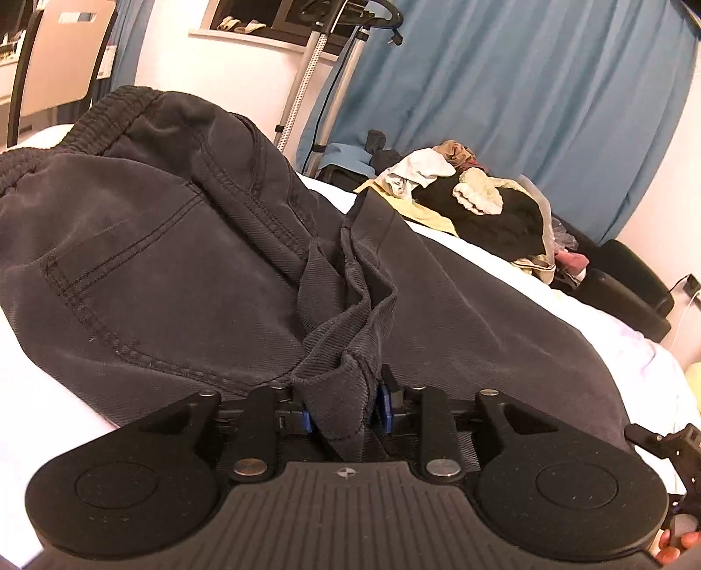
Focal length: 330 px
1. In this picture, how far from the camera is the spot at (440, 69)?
105.0 cm.
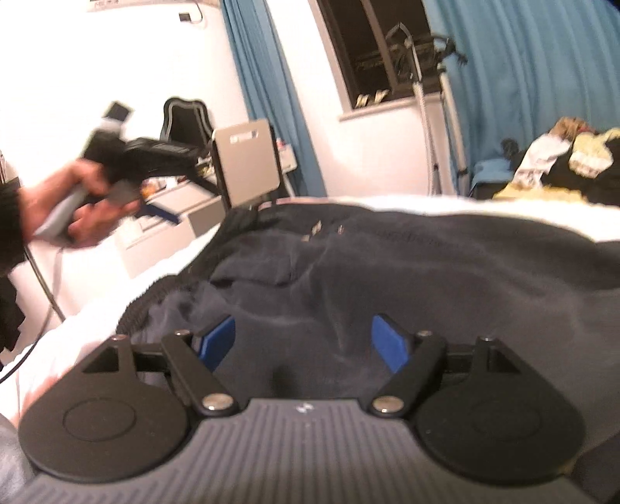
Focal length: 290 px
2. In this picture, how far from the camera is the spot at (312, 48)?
144.1 cm.
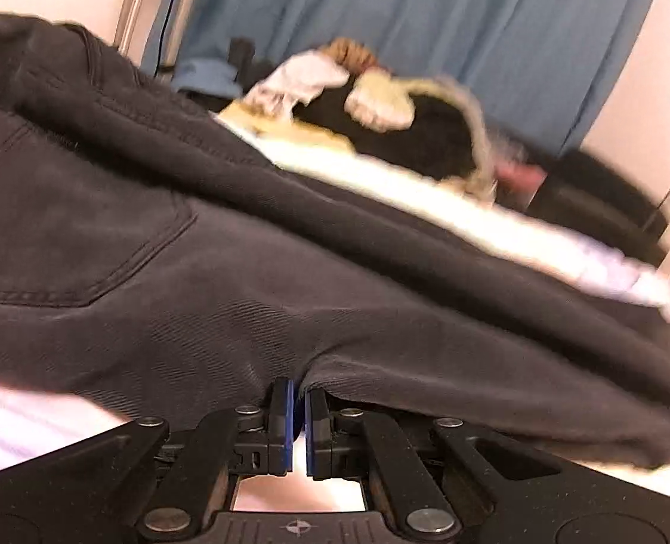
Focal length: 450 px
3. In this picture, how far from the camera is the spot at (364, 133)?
103.8 cm.
